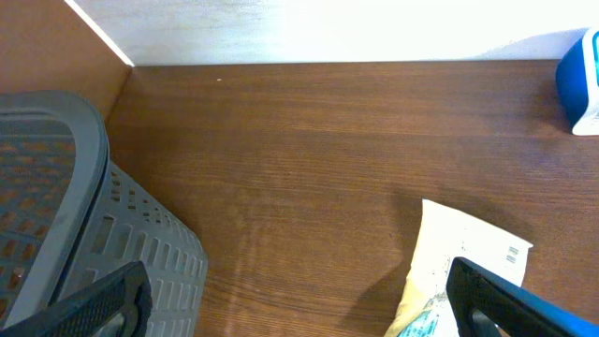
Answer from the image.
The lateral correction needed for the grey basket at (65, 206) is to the left.
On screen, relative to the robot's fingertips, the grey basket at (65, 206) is higher.
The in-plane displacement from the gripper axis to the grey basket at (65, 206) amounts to 0.136 m to the left and 0.024 m down.
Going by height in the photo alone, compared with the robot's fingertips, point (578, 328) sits lower.
